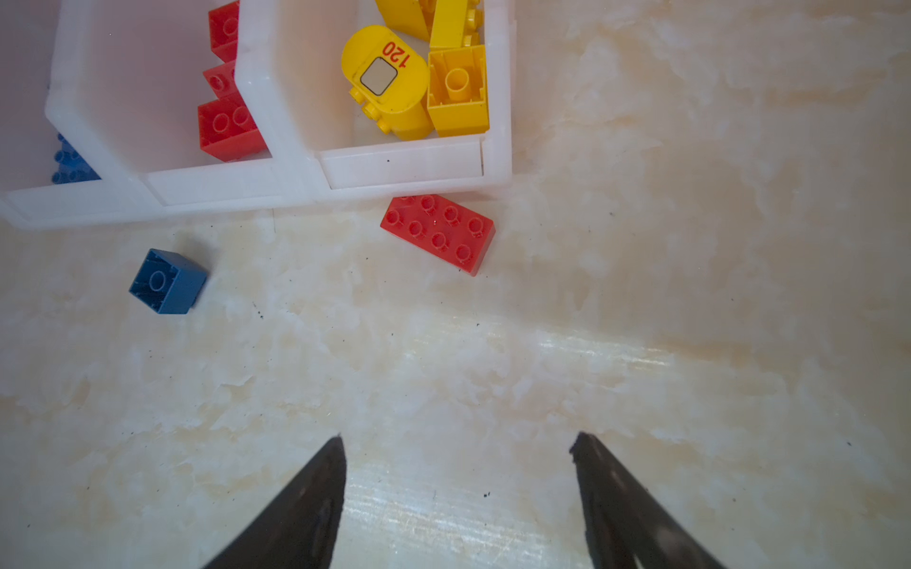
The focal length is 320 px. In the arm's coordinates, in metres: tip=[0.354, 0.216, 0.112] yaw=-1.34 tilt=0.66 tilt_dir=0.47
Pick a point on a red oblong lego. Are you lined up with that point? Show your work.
Red oblong lego: at (432, 222)
Where the gripper would land if it went straight down: (487, 398)
Gap right in the image ≈ -0.030 m
Gap up in the image ≈ 0.098 m
Image right, in the arm's axes = (cos(yaw), sin(yaw)) = (cos(-1.34), sin(-1.34)) = (0.229, -0.973)
Image up, in the arm's axes = (-sin(yaw), cos(yaw)) = (0.973, 0.229)
Move = gap right × image right + gap up × image up = -0.030 × (0.229, -0.973) + 0.098 × (0.973, 0.229) = (0.088, 0.052) m
Goal = tip + move = (0.354, 0.216) + (0.088, 0.052) = (0.442, 0.268) m
Length of the move = √(0.088² + 0.052²) = 0.102 m
Lined up (within 0.02 m)? 0.102 ≥ 0.02, so no
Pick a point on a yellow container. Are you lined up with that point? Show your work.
Yellow container: at (387, 72)
Where the gripper would land if it went straight down: (487, 398)
Gap right in the image ≈ -0.054 m
Gap up in the image ≈ 0.178 m
Image right, in the arm's axes = (cos(yaw), sin(yaw)) = (cos(-1.34), sin(-1.34)) = (0.229, -0.973)
Image up, in the arm's axes = (-sin(yaw), cos(yaw)) = (0.973, 0.229)
Move = gap right × image right + gap up × image up = -0.054 × (0.229, -0.973) + 0.178 × (0.973, 0.229) = (0.161, 0.093) m
Goal = tip + move = (0.354, 0.216) + (0.161, 0.093) = (0.515, 0.309) m
Length of the move = √(0.161² + 0.093²) = 0.186 m
Lined up (within 0.02 m)? 0.186 ≥ 0.02, so no
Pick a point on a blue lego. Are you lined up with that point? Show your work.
Blue lego: at (169, 281)
Where the gripper would land if it went straight down: (487, 398)
Gap right in the image ≈ -0.217 m
Gap up in the image ≈ 0.068 m
Image right, in the arm's axes = (cos(yaw), sin(yaw)) = (cos(-1.34), sin(-1.34)) = (0.229, -0.973)
Image up, in the arm's axes = (-sin(yaw), cos(yaw)) = (0.973, 0.229)
Move = gap right × image right + gap up × image up = -0.217 × (0.229, -0.973) + 0.068 × (0.973, 0.229) = (0.016, 0.227) m
Goal = tip + move = (0.354, 0.216) + (0.016, 0.227) = (0.370, 0.443) m
Length of the move = √(0.016² + 0.227²) = 0.228 m
Lined up (within 0.02 m)? 0.228 ≥ 0.02, so no
